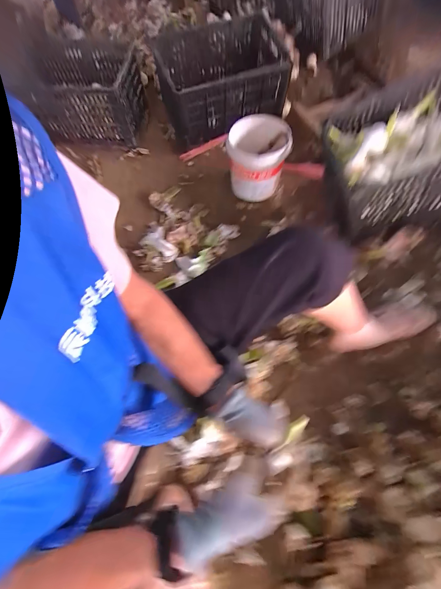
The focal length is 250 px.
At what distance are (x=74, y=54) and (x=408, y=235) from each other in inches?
56.03

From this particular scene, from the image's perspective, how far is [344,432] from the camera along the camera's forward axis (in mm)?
595

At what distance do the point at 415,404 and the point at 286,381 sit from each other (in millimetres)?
295

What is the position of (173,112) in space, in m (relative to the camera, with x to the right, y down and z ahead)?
(-0.188, -0.736, 1.029)

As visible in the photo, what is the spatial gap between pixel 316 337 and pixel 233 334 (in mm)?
383

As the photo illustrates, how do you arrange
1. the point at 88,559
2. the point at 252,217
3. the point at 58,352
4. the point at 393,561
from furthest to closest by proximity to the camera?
the point at 252,217
the point at 393,561
the point at 88,559
the point at 58,352

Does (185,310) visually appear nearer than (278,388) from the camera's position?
Yes

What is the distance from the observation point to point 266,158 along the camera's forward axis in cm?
77.9

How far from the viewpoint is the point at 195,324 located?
411 mm

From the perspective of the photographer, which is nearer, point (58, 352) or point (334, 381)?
point (58, 352)

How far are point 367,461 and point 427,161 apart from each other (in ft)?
2.301

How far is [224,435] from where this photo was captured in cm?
56.6

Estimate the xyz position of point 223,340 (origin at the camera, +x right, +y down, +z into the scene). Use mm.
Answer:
(4, 73, 402)

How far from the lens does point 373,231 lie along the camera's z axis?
77.0 centimetres

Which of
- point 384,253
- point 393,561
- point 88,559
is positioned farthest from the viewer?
point 384,253

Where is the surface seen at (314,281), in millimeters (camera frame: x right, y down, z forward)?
(130, -18, 354)

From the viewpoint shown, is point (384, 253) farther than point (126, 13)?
No

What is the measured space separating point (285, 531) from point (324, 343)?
1.348ft

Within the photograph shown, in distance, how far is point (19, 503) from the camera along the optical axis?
22.2 cm

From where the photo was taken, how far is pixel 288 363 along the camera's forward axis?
66.6 centimetres

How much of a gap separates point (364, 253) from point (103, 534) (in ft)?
2.783

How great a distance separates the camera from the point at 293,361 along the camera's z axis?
66.8 cm

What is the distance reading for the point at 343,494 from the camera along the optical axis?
1.630ft
